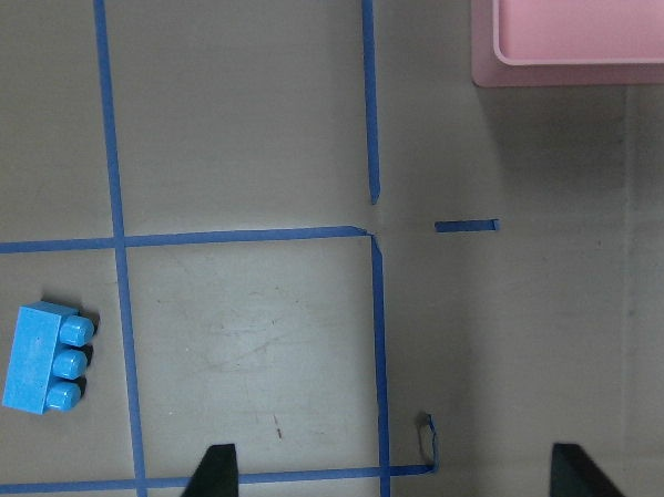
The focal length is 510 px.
<question>How far in the gripper's pointing direction does the longer light-blue studded plastic brick seen at (46, 364) lie beyond the fingertips? Roughly is fine.</question>
<answer>~30 cm</answer>
<question>What's the horizontal offset of the longer light-blue studded plastic brick seen at (46, 364) from the tool tip in this view? Roughly is fine.</question>
<answer>left by 30 cm</answer>
